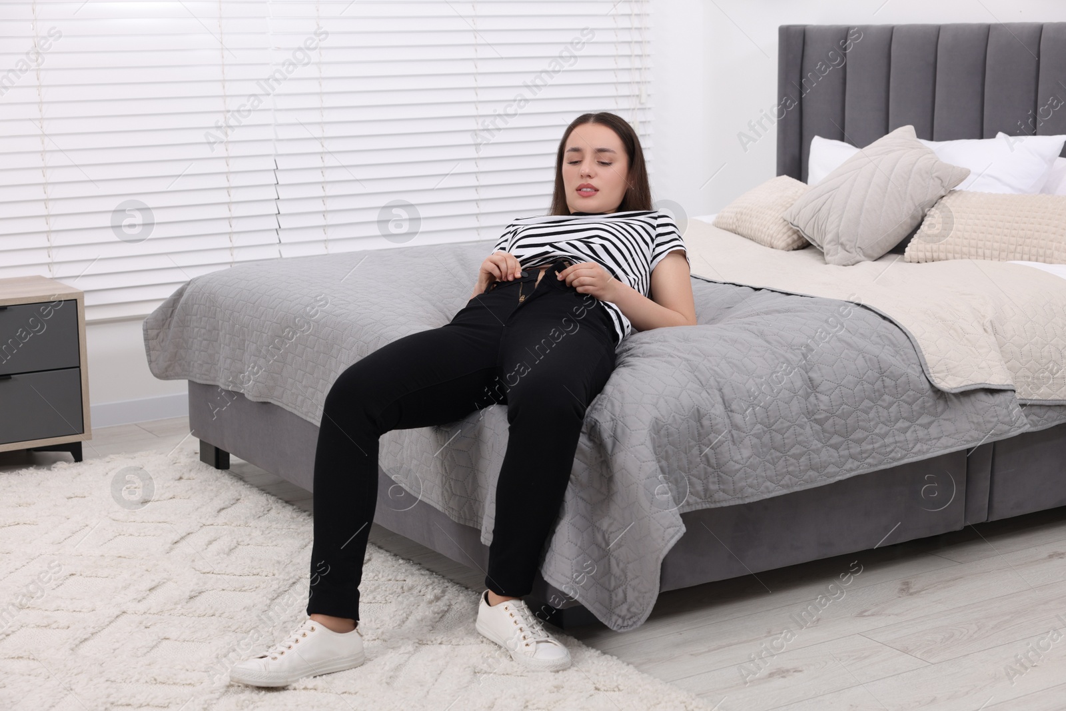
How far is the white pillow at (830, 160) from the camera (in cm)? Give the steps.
Endpoints: (809, 184), (856, 147)
True size ≈ 19.6 cm
Apparent size = √((856 - 809)² + (184 - 147)²) = 60 px
Focal length ≈ 1080 px
Distance = focal length · true size / apparent size = 1080 · 19.6 / 60 = 352.8 cm
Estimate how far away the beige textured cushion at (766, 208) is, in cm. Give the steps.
Endpoints: (713, 223), (808, 187)
True size ≈ 30.9 cm
Apparent size = √((808 - 713)² + (223 - 187)²) = 102 px
Distance = focal length · true size / apparent size = 1080 · 30.9 / 102 = 327.2 cm
